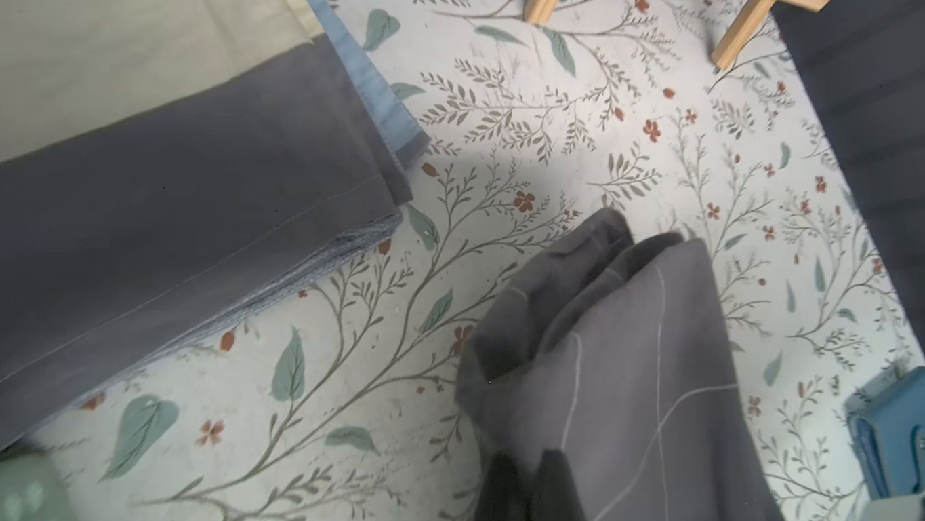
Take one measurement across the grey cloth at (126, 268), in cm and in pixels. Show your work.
Physical size ≈ 9.3 cm
Opposite edges: (77, 136), (158, 352)
Apparent size = sqrt((158 - 77)^2 + (352 - 136)^2) = 231 px
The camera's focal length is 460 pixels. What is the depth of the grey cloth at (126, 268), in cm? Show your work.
Depth = focal length * physical size / apparent size = 460 * 9.3 / 231 = 18.5 cm
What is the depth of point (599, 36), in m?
0.348
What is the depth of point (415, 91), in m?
0.279
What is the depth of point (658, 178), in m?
0.343
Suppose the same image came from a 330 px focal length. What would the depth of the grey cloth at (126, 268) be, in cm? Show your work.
Depth = focal length * physical size / apparent size = 330 * 9.3 / 231 = 13.3 cm
